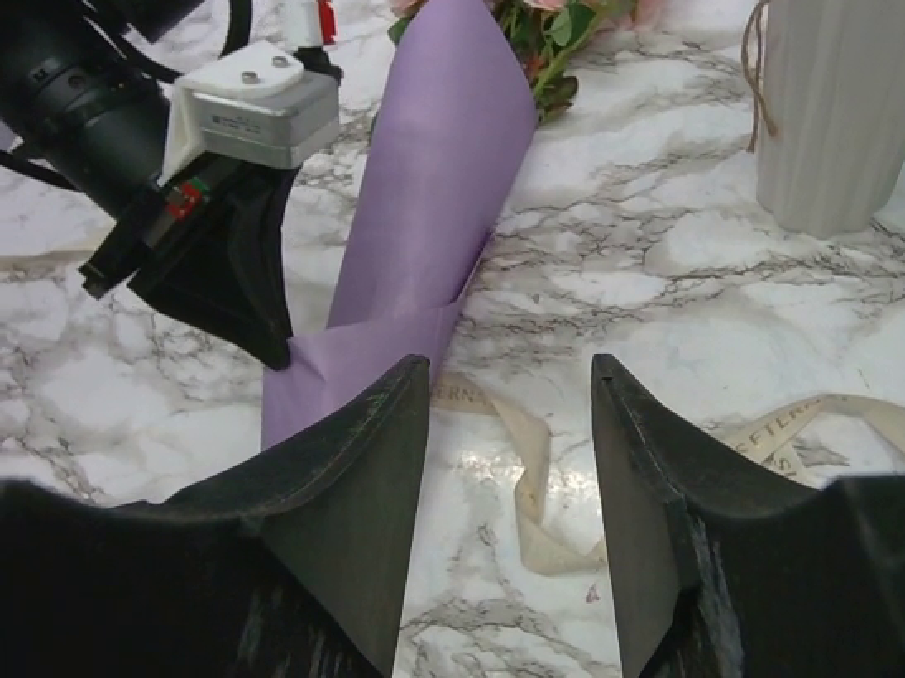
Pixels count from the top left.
Prompt: Should a person facing the camera turn right to look at the whitish vase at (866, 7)?
Response: no

Prompt: Scanning sideways across the image, starting from which edge, right or left, would the whitish vase turn up sooner?
Response: right

